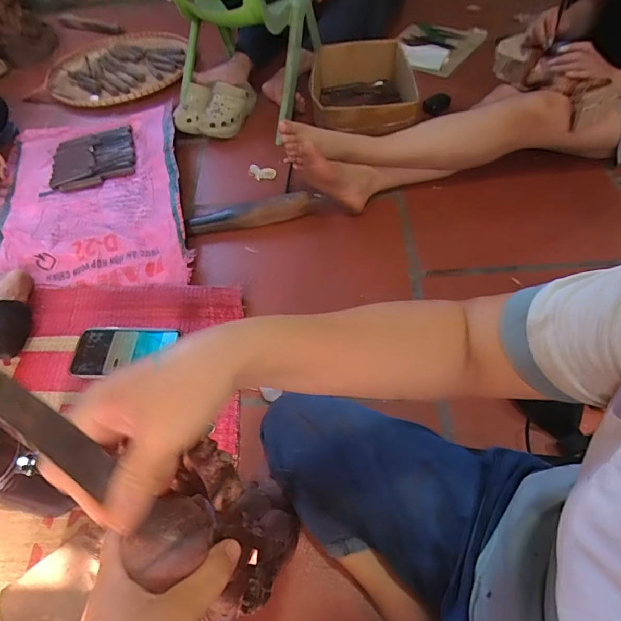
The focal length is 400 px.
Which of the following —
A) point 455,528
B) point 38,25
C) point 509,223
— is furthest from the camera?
point 38,25

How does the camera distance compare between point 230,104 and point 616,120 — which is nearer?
point 616,120

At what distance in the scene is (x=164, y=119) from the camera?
1096 mm

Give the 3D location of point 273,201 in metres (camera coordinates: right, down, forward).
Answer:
(-0.083, -0.242, 0.899)

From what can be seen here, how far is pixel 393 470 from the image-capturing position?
0.479 m

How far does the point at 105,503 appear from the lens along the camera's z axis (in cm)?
21.9

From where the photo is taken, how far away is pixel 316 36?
108.1cm

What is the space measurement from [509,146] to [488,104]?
10.3 centimetres

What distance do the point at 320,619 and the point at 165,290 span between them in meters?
0.616

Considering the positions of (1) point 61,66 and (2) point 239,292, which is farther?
(1) point 61,66

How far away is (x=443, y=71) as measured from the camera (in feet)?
4.208

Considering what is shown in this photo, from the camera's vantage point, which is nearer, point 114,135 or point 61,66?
point 114,135

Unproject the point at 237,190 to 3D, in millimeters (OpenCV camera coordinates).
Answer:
(-181, -299, 1009)

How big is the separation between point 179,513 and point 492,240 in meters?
0.926

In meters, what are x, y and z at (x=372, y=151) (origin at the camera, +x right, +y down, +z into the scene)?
(0.135, -0.346, 0.879)

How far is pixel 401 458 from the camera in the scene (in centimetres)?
48.4

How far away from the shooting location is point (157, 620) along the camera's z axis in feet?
0.679

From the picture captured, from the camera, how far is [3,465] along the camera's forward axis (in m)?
0.505

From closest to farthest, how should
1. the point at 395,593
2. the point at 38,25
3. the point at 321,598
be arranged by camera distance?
the point at 395,593, the point at 321,598, the point at 38,25

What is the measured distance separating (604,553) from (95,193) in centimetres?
114.0

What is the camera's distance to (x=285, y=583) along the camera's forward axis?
1.827 ft

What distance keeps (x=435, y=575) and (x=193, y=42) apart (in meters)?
1.351

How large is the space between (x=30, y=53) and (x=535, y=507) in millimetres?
1883
